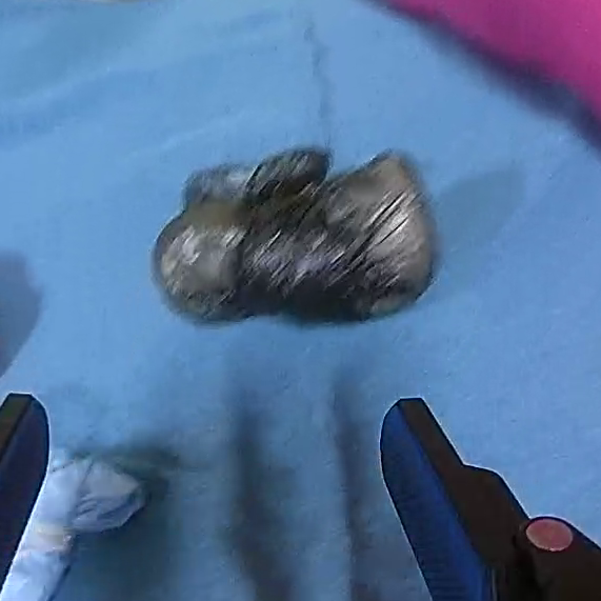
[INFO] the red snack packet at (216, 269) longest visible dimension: no red snack packet in this image
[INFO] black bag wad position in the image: (299, 239)
